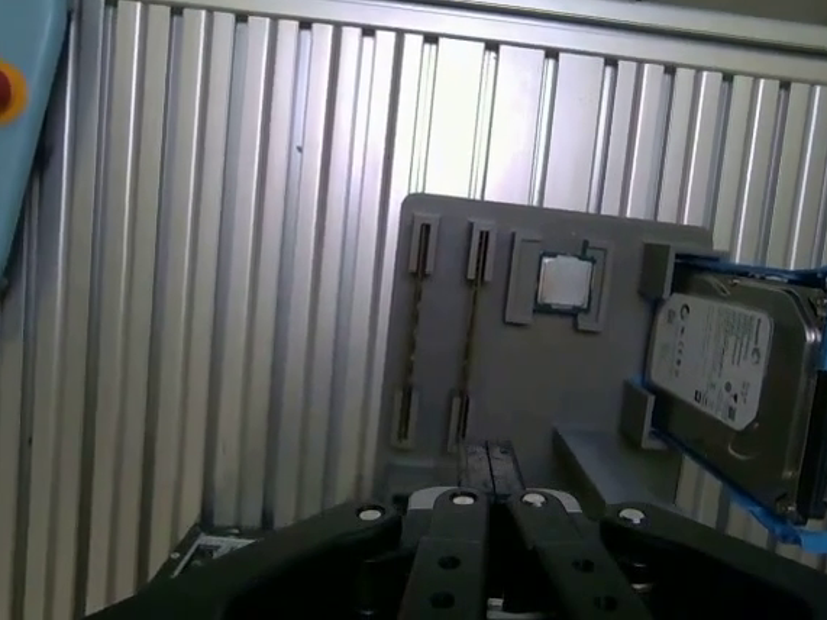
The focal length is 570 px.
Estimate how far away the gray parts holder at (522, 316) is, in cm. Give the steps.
Real size ≈ 17.0 cm
Opposite edges: (388, 343), (642, 371)
Size in pixels = √((642 - 388)² + (371 - 343)²) = 256 px
Depth = focal length × real size / size in pixels = 570 × 17.0 / 256 = 37.9 cm
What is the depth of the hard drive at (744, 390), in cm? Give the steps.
Real size ≈ 10.3 cm
Opposite edges: (727, 483), (767, 277)
Size in pixels = √((767 - 727)² + (483 - 277)²) = 210 px
Depth = focal length × real size / size in pixels = 570 × 10.3 / 210 = 28.0 cm
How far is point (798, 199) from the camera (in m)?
0.386
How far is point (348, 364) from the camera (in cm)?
37.7
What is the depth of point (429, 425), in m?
0.374
